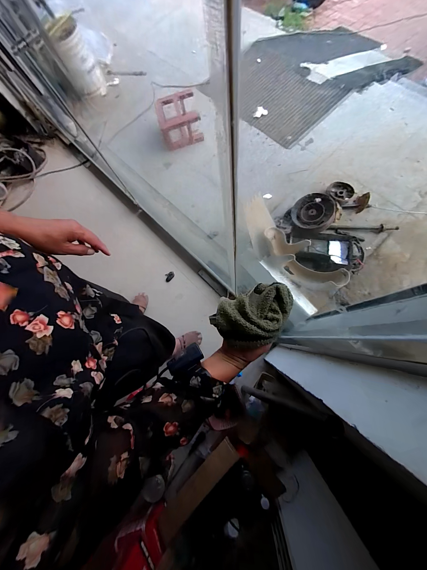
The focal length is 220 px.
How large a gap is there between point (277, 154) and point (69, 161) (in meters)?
1.723

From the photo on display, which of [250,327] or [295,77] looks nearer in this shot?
[250,327]

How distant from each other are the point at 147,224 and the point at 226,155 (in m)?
0.799

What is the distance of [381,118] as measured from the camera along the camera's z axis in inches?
61.41

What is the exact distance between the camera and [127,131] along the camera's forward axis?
1.817 metres

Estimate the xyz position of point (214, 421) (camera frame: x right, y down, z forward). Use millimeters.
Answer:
(0, 696, 1137)

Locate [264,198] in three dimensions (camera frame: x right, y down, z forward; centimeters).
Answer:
(34.7, -59.7, 149.0)

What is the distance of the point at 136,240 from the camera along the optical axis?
152.7 centimetres

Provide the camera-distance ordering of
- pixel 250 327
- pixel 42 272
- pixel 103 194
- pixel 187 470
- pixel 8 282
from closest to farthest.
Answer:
pixel 8 282, pixel 42 272, pixel 250 327, pixel 187 470, pixel 103 194

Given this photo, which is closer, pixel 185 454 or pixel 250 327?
pixel 250 327

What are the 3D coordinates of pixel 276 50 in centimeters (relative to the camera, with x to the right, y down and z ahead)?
(54.1, -202.6, 185.2)

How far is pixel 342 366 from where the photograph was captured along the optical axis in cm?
45.6

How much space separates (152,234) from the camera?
60.45 inches

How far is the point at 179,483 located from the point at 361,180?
202.5cm

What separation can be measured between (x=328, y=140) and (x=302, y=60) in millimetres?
953

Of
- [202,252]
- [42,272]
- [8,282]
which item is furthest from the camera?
[202,252]

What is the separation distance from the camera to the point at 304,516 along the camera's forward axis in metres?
0.841

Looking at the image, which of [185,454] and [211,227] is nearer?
[185,454]

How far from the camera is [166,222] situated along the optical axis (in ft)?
5.063

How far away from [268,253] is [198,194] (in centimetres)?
72.4

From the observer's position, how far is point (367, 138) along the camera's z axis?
152.7cm

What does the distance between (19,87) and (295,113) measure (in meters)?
2.065

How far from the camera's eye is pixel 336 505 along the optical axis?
2.799 feet
